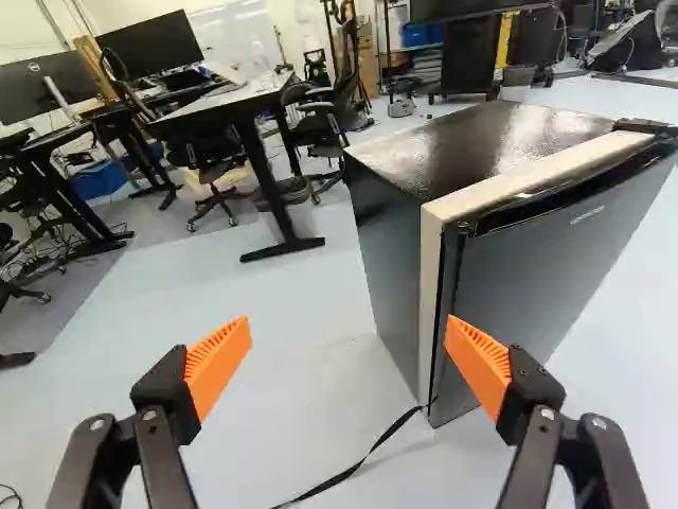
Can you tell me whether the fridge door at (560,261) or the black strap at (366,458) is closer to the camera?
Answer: The fridge door
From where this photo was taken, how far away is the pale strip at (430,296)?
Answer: 18 in
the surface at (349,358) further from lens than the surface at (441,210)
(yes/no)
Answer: Yes
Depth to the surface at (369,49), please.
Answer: 158 in
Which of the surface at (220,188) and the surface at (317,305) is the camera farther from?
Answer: The surface at (220,188)
